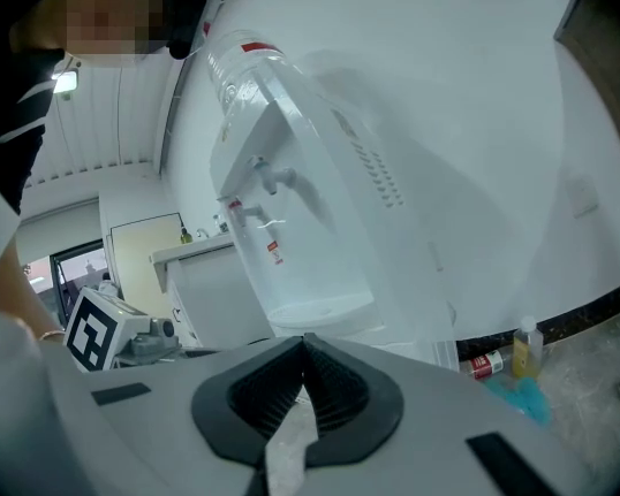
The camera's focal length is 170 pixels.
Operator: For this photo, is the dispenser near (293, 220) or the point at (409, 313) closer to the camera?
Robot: point at (409, 313)
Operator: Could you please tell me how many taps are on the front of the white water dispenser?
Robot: There are two taps on the front of the water dispenser.
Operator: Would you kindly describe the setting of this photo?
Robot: An indoor room with white walls
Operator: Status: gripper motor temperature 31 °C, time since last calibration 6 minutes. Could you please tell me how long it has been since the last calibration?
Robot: It has been 6 minutes since the last calibration.
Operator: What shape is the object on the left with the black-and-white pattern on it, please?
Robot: It is shaped like a cube.
